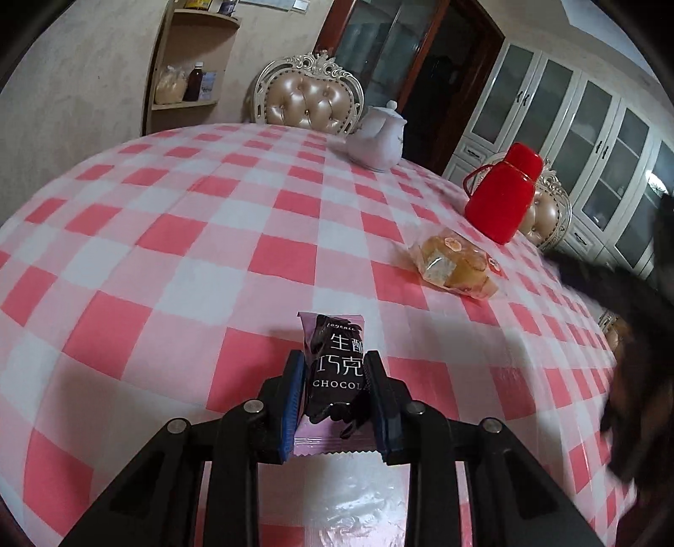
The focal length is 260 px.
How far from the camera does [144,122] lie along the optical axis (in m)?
0.555

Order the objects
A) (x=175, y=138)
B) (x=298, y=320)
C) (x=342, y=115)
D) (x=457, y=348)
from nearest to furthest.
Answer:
(x=298, y=320) < (x=457, y=348) < (x=175, y=138) < (x=342, y=115)

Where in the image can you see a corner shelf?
(190, 63)

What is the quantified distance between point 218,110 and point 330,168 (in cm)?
88.3

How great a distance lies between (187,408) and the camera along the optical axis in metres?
0.117

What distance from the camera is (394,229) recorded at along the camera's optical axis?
0.359 m

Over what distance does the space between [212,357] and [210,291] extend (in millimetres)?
57

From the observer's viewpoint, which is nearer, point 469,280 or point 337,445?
point 337,445

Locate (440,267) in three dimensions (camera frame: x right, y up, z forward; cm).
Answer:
(11.7, 2.5, 26.5)

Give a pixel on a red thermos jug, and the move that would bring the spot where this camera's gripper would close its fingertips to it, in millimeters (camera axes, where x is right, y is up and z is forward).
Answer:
(504, 194), offset (400, 260, 350)

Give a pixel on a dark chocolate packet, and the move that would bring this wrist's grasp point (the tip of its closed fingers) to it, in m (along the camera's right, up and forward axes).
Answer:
[335,362], offset (0.001, 0.002, -0.014)

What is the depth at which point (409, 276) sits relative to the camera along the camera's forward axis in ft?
0.923

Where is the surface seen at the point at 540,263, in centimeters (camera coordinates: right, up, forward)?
(64.6, 8.4, 61.4)

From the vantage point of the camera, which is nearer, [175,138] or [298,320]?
[298,320]

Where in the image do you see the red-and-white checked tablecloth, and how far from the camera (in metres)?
(190, 236), 0.216 metres

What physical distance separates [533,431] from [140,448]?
315 mm

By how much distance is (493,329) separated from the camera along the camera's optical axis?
264mm

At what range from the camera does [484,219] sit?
0.533 metres

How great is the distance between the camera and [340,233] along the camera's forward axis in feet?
0.982

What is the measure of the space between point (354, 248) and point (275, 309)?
0.132m

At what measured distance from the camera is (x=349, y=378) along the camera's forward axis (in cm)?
11.0

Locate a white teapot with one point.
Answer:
(377,141)
